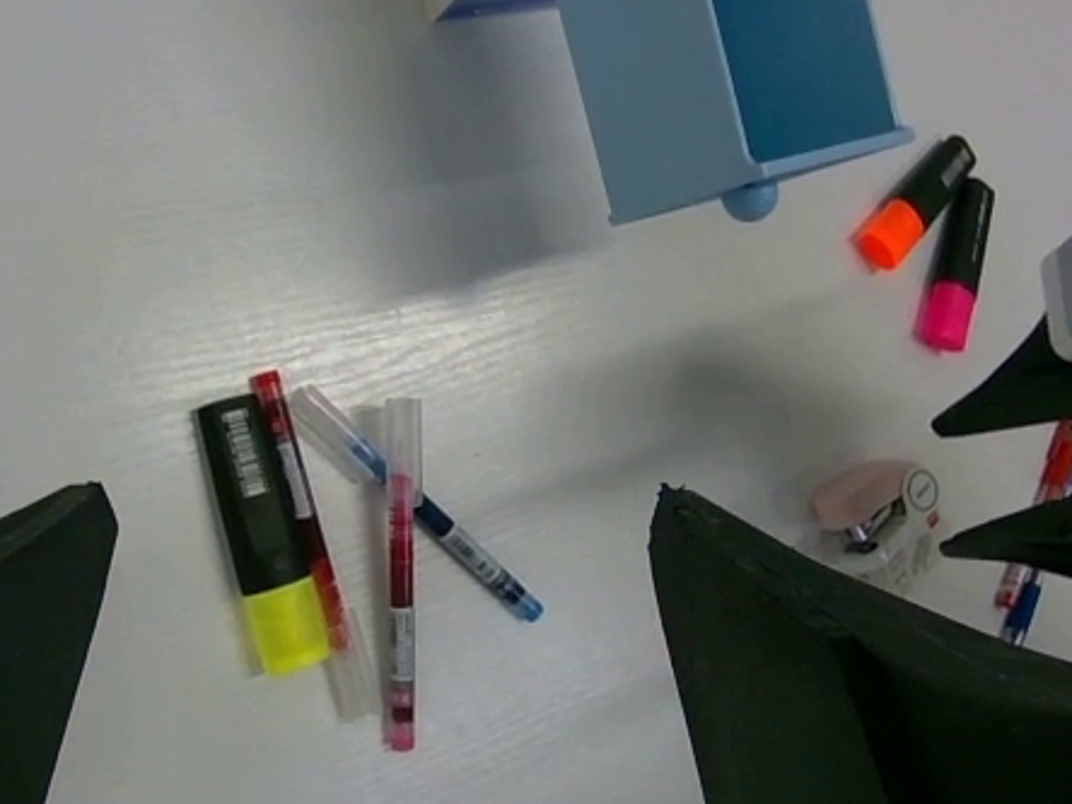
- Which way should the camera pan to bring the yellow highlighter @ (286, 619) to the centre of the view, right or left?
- Left
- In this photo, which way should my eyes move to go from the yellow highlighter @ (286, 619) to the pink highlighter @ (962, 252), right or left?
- Right
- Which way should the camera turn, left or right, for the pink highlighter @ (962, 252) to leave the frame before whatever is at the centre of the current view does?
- Left
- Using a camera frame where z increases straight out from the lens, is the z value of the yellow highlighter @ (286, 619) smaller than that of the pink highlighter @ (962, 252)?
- Yes
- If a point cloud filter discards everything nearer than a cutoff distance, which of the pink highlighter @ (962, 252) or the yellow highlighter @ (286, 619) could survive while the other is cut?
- The pink highlighter
